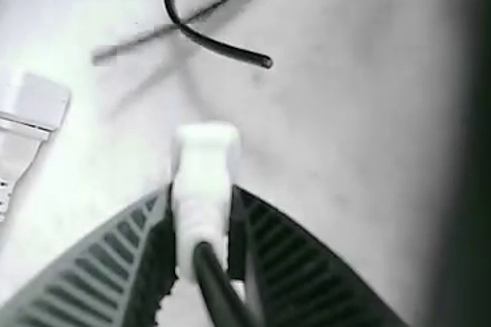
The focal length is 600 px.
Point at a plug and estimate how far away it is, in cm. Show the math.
Position in the image: (203, 157)
Opposite edges: (171, 198), (230, 204)
Apparent size = √((230 − 171)² + (204 − 198)²) = 59 px
True size ≈ 1.2 cm
Distance from the camera = focal length × true size ÷ apparent size = 600 × 1.2 ÷ 59 = 12.2 cm
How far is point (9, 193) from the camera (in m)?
0.227
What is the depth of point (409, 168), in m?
0.177
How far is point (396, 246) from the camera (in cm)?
17.2
